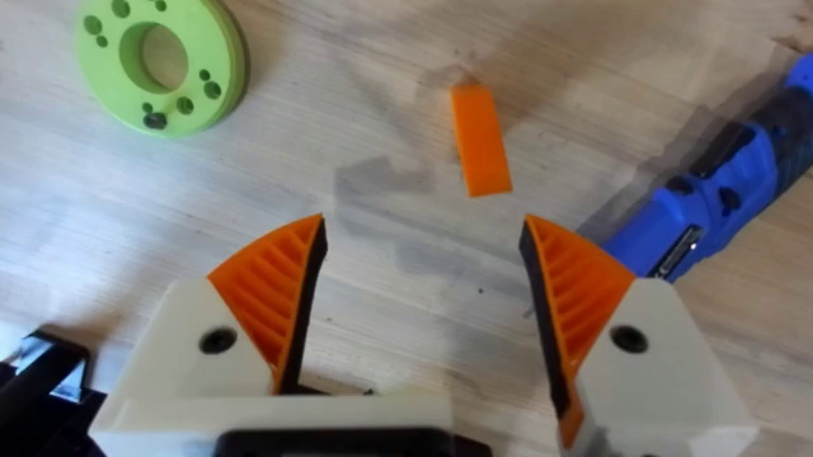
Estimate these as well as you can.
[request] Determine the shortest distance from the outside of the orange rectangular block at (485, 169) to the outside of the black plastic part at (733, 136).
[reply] 4.7 in
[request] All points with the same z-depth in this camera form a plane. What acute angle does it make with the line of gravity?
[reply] 68 degrees
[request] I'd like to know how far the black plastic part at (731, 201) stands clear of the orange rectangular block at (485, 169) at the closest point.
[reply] 5.1 in
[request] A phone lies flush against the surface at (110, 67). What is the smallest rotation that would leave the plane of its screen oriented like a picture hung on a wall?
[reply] 88 degrees
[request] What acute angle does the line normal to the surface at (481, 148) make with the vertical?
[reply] 46 degrees
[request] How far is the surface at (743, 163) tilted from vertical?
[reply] 71 degrees
